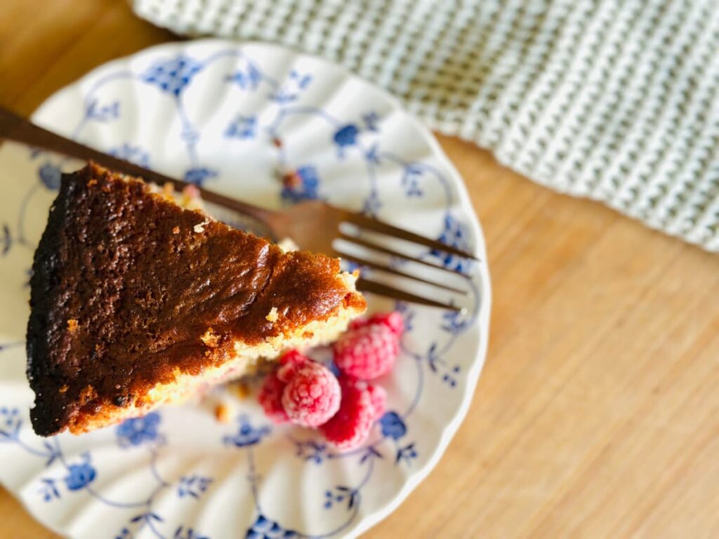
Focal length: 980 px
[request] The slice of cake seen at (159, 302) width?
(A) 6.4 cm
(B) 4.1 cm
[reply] (A) 6.4 cm
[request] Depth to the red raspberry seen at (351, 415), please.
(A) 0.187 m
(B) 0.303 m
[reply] (B) 0.303 m
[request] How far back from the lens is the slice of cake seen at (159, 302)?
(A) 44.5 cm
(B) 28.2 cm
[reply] (B) 28.2 cm
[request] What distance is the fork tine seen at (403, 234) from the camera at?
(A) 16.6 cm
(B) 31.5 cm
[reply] (B) 31.5 cm
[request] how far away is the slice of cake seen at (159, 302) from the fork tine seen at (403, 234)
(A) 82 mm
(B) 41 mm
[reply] (A) 82 mm
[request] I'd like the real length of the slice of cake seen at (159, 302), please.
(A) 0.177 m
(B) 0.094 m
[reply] (B) 0.094 m
